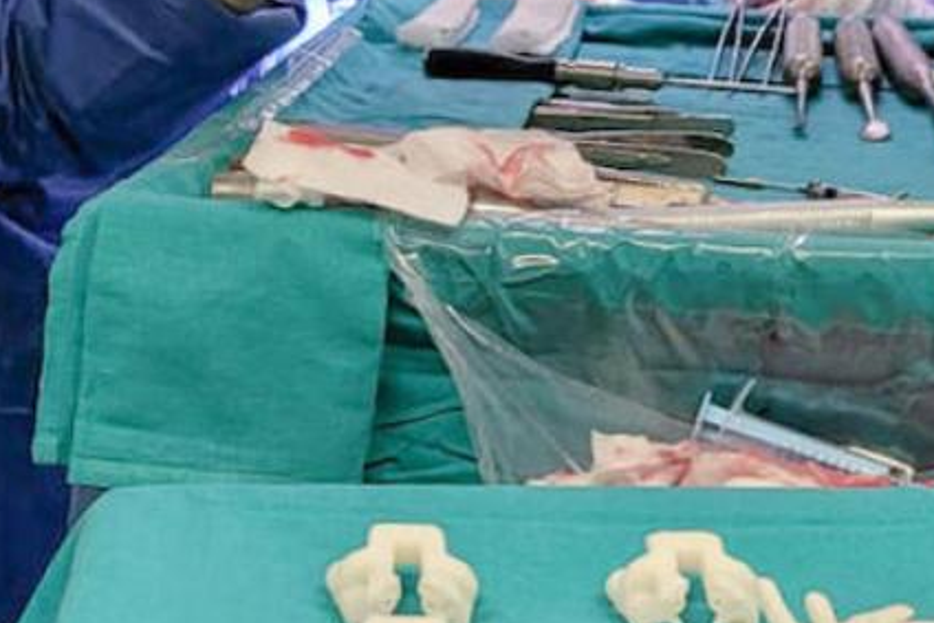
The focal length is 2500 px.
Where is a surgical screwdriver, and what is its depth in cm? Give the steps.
Position in the image: (578, 73)
Edge pixels: (421, 62), (789, 91)
Span in the image = √((789 - 421)² + (91 - 62)²) = 369 px
Actual span ≈ 22.6 cm
Depth = focal length · actual span / span in the image = 2500 · 22.6 / 369 = 153.1 cm
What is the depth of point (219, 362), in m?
1.24
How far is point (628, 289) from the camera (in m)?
1.25
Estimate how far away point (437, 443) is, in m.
1.29
